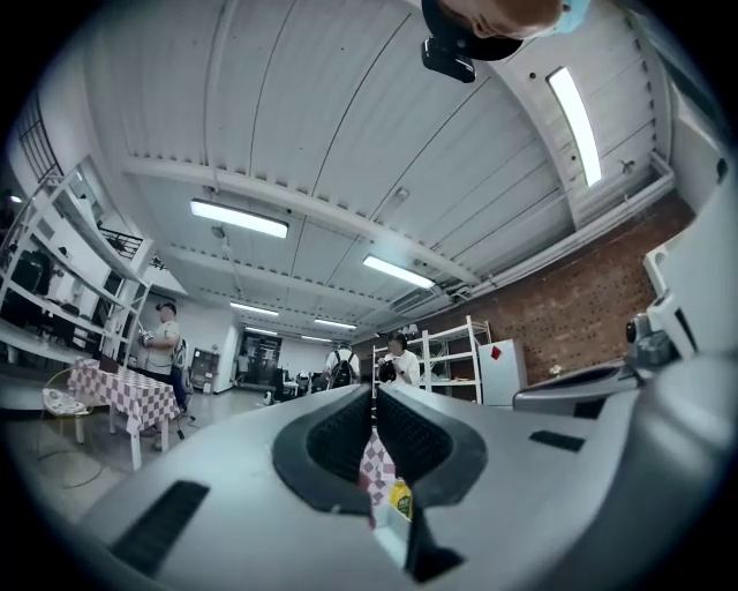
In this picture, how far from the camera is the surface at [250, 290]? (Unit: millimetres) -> approximately 3645 mm
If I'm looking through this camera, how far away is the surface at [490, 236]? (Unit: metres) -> approximately 2.088 m
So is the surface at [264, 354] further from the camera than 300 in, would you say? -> no
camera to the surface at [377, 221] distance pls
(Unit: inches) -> approximately 80.7 in
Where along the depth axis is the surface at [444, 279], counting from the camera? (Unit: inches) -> approximately 124.4 in
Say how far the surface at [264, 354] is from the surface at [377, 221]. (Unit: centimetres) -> approximately 472.8 cm
